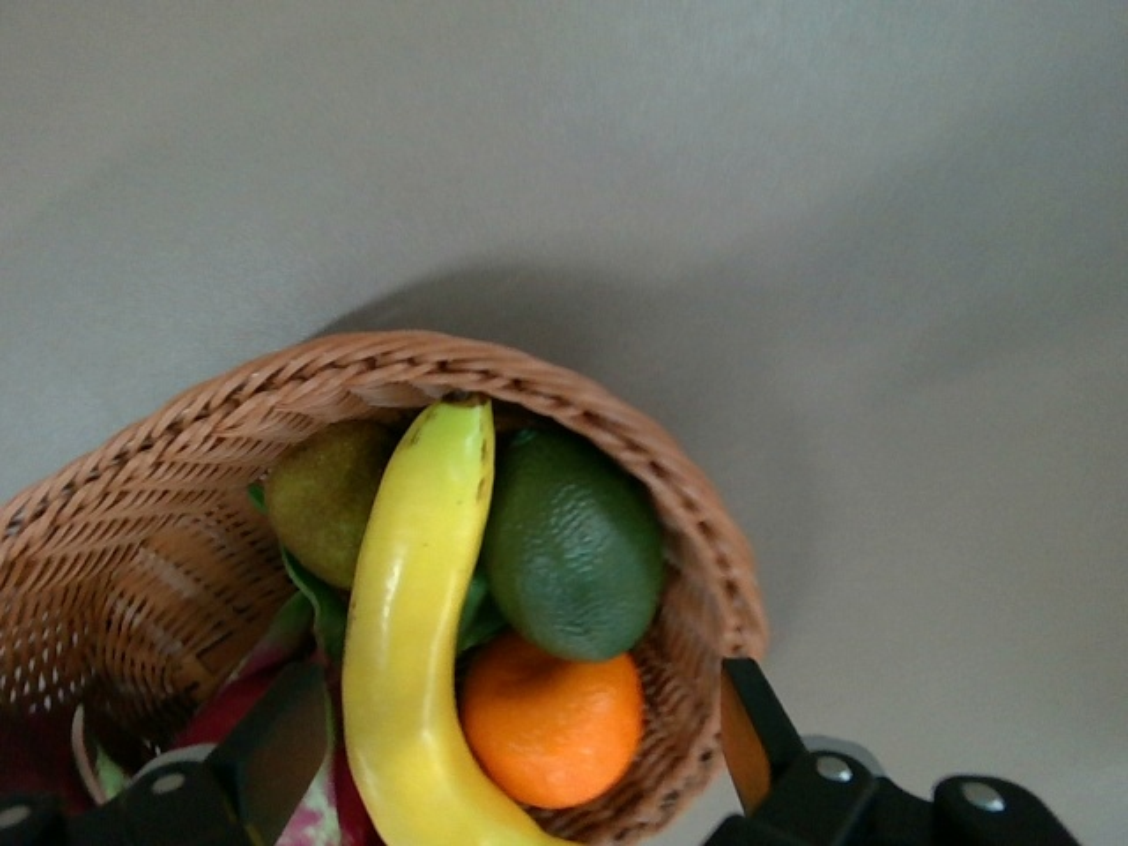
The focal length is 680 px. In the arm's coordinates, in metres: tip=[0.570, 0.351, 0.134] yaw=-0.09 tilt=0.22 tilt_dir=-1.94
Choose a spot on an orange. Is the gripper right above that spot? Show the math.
Orange: at (550, 723)
Where the gripper would land: (544, 546)
Offset right in the picture ≈ 0.000 m
Offset up in the picture ≈ -0.071 m
Picture right, in the arm's axes = (cos(yaw), sin(yaw)) = (cos(-0.09), sin(-0.09)) = (0.996, -0.090)
Picture up, in the arm's axes = (-sin(yaw), cos(yaw)) = (0.090, 0.996)
Move = offset right × picture right + offset up × picture up = 0.000 × (0.996, -0.090) + (-0.071) × (0.090, 0.996) = (-0.006, -0.071) m
Goal = tip + move = (0.570, 0.351) + (-0.006, -0.071) = (0.564, 0.280) m
Length of the move = √((-0.006)² + (-0.071)²) = 0.071 m
Lined up (within 0.02 m)? 0.071 ≥ 0.02, so no
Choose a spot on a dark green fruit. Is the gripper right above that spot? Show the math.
Dark green fruit: at (573, 547)
Where the gripper would land: (544, 546)
Offset right in the picture ≈ 0.010 m
Offset up in the picture ≈ 0.000 m
Picture right, in the arm's axes = (cos(yaw), sin(yaw)) = (cos(-0.09), sin(-0.09)) = (0.996, -0.090)
Picture up, in the arm's axes = (-sin(yaw), cos(yaw)) = (0.090, 0.996)
Move = offset right × picture right + offset up × picture up = 0.010 × (0.996, -0.090) + 0.000 × (0.090, 0.996) = (0.010, -0.001) m
Goal = tip + move = (0.570, 0.351) + (0.010, -0.001) = (0.580, 0.350) m
Length of the move = √(0.010² + (-0.001)²) = 0.010 m
Lined up (within 0.02 m)? 0.010 < 0.02, so yes
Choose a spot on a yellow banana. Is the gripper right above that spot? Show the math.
Yellow banana: at (415, 654)
Where the gripper would land: (544, 546)
Offset right in the picture ≈ -0.041 m
Offset up in the picture ≈ -0.029 m
Picture right, in the arm's axes = (cos(yaw), sin(yaw)) = (cos(-0.09), sin(-0.09)) = (0.996, -0.090)
Picture up, in the arm's axes = (-sin(yaw), cos(yaw)) = (0.090, 0.996)
Move = offset right × picture right + offset up × picture up = -0.041 × (0.996, -0.090) + (-0.029) × (0.090, 0.996) = (-0.043, -0.025) m
Goal = tip + move = (0.570, 0.351) + (-0.043, -0.025) = (0.527, 0.326) m
Length of the move = √((-0.043)² + (-0.025)²) = 0.050 m
Lined up (within 0.02 m)? 0.050 ≥ 0.02, so no
